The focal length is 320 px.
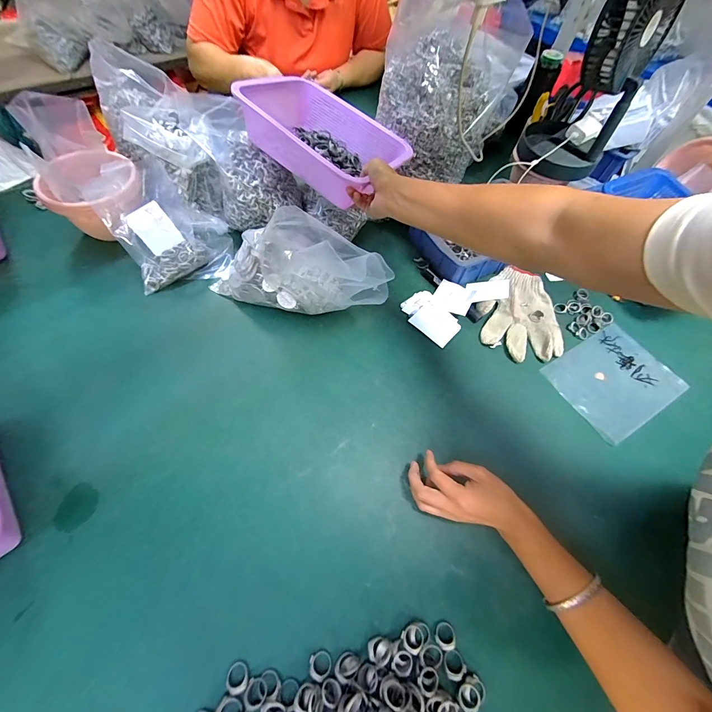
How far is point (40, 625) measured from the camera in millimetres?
341

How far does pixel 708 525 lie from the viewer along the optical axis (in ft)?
0.755

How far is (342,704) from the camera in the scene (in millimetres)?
313

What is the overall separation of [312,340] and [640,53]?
700 mm

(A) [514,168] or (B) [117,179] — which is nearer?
(B) [117,179]

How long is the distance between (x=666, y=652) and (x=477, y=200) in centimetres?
46.8

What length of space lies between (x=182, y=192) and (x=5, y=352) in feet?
1.249

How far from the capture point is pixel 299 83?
0.576 metres

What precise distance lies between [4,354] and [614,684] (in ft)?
2.758

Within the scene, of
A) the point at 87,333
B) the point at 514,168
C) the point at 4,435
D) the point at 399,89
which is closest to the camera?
the point at 4,435

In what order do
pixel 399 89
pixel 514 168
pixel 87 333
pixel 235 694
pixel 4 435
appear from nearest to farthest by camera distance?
pixel 235 694 → pixel 4 435 → pixel 87 333 → pixel 399 89 → pixel 514 168

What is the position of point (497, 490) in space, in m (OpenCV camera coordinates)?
(0.169, 0.161, 0.384)

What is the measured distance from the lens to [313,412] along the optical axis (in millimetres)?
473

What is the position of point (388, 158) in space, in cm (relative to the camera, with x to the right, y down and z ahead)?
(6.0, -36.4, 59.1)

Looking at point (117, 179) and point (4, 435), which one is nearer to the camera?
point (4, 435)

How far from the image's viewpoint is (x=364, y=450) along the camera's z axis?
17.83 inches

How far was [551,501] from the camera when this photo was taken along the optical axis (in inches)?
16.84

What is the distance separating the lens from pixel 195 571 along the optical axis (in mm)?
377

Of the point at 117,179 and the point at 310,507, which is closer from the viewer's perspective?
the point at 310,507

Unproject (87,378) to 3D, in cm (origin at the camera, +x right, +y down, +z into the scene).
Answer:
(-39.9, 3.4, 47.6)

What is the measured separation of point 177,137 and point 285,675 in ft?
2.552

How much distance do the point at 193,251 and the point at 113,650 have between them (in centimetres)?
55.0

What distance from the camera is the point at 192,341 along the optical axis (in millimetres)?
524
